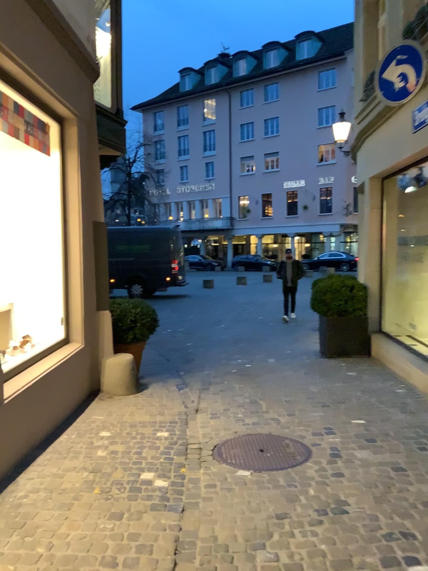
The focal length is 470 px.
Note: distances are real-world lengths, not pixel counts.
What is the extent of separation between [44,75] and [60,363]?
94.0 inches

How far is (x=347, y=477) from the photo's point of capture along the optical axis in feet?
9.83

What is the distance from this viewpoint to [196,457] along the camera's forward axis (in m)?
3.43

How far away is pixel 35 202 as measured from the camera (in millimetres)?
4918

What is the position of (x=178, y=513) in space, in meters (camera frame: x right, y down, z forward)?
(-0.19, 1.30, 2.64)

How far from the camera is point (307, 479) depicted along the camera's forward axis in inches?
118

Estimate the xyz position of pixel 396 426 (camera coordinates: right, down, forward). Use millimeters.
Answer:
(1503, 1200, 3885)

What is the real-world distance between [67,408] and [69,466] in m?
1.15

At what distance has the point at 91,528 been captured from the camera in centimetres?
249

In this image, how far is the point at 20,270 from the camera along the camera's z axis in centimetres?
473

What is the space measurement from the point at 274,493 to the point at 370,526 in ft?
1.96

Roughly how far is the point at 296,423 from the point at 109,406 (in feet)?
5.97

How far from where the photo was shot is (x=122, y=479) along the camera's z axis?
305cm

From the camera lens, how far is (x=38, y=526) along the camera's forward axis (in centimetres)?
249

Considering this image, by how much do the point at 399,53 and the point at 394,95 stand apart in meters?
0.35

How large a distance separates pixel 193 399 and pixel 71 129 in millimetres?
3019

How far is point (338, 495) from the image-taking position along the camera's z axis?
9.10 ft

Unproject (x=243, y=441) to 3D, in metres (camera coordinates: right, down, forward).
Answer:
(0.23, 1.27, 3.71)
